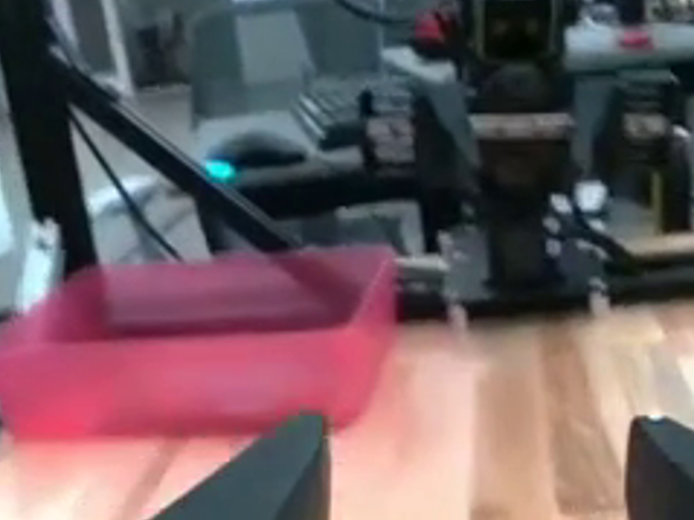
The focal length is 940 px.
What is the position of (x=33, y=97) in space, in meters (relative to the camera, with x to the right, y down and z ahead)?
(-0.238, -0.124, 0.738)

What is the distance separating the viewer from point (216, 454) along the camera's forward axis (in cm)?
57.0

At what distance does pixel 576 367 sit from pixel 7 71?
1.565 ft

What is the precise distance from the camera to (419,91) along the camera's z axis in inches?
21.04

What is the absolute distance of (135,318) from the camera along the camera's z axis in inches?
30.62

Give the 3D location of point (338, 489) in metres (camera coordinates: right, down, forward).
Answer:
(-0.004, 0.125, 0.510)

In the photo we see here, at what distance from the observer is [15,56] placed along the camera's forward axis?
28.70 inches

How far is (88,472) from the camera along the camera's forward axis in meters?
0.573

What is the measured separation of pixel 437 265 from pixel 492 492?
401 millimetres

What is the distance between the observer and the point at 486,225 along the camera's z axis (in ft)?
2.399

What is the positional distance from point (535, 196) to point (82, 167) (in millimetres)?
356

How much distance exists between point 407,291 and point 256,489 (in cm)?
67.5

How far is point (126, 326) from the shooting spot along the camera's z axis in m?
0.781

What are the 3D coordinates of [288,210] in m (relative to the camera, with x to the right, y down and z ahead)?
(-0.067, -0.058, 1.130)

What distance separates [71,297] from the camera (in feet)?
2.398

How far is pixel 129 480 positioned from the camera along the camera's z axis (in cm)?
55.2

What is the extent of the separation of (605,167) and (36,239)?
457mm
